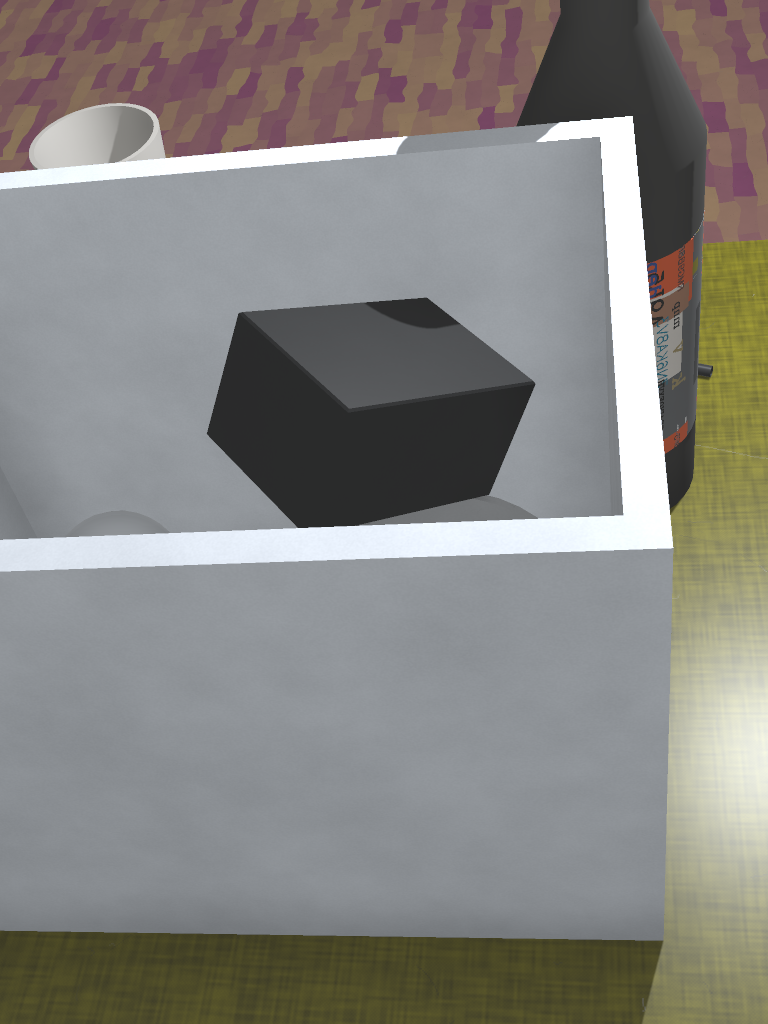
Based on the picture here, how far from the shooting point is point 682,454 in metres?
0.59

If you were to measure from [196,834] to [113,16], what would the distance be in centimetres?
300.8

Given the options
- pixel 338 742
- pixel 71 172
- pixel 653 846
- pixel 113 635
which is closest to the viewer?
pixel 113 635

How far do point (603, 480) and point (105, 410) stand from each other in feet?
0.72

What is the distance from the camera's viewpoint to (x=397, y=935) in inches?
18.97

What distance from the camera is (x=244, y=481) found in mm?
579

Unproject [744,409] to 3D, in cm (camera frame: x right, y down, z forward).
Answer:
(18.4, -5.2, 64.7)

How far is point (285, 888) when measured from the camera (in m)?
0.46

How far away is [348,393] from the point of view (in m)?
0.39

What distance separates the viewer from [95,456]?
57.5cm

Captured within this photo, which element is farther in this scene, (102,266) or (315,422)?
(102,266)

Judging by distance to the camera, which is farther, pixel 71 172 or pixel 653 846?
pixel 71 172

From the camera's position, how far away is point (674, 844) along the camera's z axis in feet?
1.61

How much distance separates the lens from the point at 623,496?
1.055ft

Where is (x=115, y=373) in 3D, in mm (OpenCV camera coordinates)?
(-114, -59, 537)

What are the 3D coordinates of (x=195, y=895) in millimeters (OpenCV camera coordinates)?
(-70, 142, 471)

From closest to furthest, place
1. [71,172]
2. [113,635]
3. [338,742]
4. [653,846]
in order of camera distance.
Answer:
[113,635] → [338,742] → [653,846] → [71,172]

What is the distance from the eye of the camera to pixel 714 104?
2411 mm

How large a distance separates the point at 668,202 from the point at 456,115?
7.054ft

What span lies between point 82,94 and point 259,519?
2.49m

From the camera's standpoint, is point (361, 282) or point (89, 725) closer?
point (89, 725)

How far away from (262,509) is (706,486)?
21.5 centimetres

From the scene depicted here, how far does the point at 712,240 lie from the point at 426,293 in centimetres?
175.9
